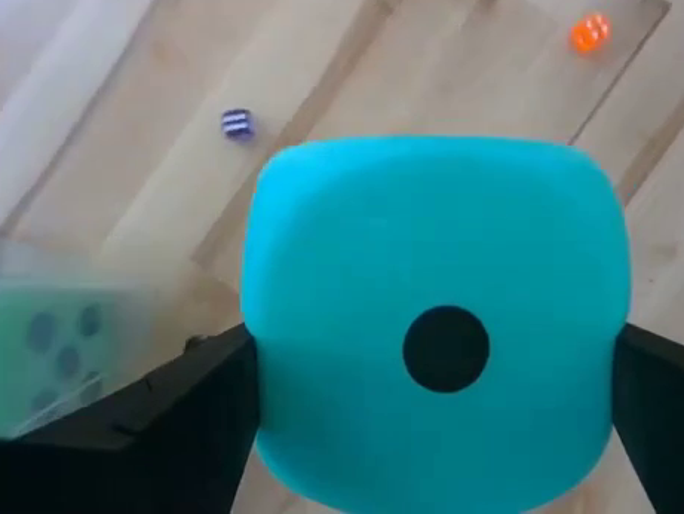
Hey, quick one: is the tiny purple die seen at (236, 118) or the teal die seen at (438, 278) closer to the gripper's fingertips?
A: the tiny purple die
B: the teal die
B
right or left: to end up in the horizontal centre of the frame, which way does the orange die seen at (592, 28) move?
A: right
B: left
B
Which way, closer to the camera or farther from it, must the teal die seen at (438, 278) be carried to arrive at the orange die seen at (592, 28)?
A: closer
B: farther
B
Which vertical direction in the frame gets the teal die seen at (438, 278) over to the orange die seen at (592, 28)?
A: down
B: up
B
